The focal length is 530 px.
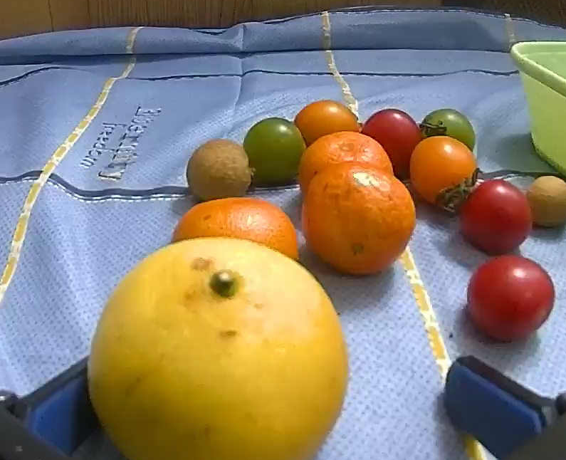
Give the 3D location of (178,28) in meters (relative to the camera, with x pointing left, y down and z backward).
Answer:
(0.084, -0.161, -0.398)

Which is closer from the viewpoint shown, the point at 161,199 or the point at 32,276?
the point at 32,276

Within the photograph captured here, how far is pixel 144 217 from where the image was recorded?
21.2 cm

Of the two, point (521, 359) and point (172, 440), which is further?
point (521, 359)

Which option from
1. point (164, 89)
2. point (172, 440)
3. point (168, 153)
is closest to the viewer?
point (172, 440)

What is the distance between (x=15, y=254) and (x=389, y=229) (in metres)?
0.140

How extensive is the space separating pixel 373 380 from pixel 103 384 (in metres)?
0.079

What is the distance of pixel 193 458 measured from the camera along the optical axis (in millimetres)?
98

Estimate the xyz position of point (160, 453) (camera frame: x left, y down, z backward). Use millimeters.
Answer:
(25, 45, -99)

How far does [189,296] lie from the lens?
0.338 ft

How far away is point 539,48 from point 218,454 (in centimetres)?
26.9

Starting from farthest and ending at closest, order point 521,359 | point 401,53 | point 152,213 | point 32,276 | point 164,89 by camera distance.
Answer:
point 401,53 → point 164,89 → point 152,213 → point 32,276 → point 521,359

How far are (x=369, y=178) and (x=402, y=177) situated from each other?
60 millimetres

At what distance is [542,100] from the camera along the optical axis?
0.765 feet

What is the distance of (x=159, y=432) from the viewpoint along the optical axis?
0.320 feet

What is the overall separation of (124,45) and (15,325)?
0.290 metres

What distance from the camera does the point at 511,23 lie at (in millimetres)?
387

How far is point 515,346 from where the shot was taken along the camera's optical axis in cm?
15.6

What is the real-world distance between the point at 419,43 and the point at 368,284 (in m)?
0.276

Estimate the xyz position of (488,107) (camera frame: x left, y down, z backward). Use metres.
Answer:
(-0.124, -0.074, -0.297)

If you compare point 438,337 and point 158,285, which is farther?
point 438,337

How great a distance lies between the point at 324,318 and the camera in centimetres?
11.3

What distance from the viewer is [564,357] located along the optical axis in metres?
0.150
